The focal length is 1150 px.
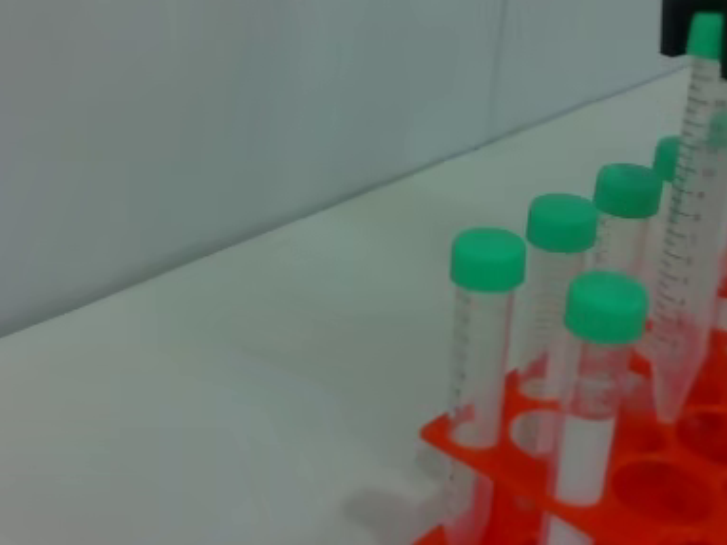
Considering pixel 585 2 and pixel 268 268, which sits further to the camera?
pixel 585 2

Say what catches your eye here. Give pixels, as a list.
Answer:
- clear test tube [680, 255]

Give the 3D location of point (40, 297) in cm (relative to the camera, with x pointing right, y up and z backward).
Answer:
(-13.8, -1.1, -49.3)

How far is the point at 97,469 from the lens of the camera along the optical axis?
407mm

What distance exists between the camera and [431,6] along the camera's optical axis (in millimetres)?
600

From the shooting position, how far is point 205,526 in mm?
383

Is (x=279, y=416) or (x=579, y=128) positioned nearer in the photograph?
(x=279, y=416)

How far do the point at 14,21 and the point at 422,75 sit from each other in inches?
9.66

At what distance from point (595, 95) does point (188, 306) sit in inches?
14.10

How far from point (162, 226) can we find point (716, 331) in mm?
245

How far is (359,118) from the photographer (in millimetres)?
595

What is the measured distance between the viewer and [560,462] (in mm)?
324

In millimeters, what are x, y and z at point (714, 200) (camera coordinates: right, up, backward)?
(101, 21, -337)

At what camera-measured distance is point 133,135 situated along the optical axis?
0.494 meters

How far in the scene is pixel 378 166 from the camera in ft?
2.035

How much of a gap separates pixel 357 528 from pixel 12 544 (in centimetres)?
11.2

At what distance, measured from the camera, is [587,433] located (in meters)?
0.317

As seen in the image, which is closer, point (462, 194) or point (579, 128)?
point (462, 194)
